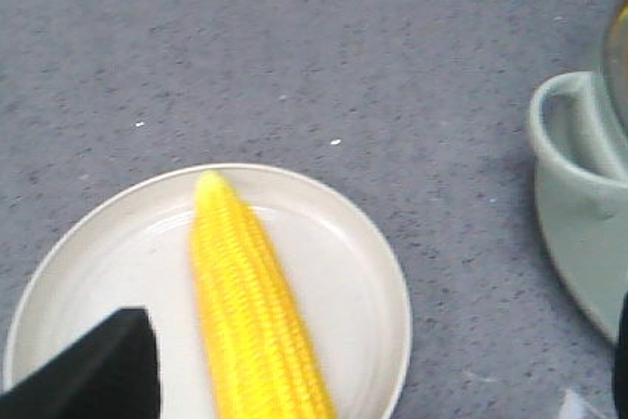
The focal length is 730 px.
Q1. How far would my fingertips travel in a straight line to get to the cream plate seen at (x=374, y=284)?
(A) 280 millimetres
(B) 162 millimetres
(C) 94 millimetres
(D) 482 millimetres
A1. A

